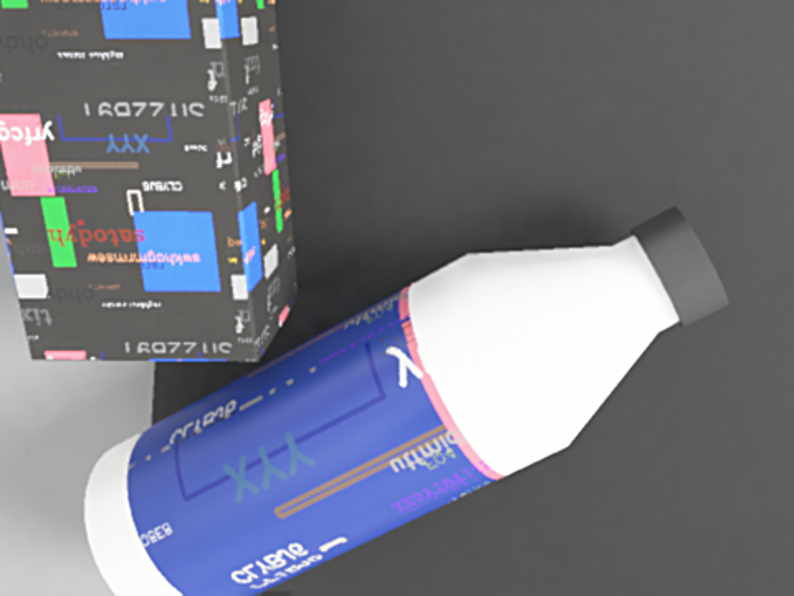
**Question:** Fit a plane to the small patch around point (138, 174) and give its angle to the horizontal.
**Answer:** 0°.

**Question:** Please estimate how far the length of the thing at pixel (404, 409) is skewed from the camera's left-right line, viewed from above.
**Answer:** 32°.

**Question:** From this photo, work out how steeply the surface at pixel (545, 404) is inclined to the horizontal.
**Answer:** 27°.

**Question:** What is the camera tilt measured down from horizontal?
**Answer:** 69°.

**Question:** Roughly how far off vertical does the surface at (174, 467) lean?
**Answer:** 40°.

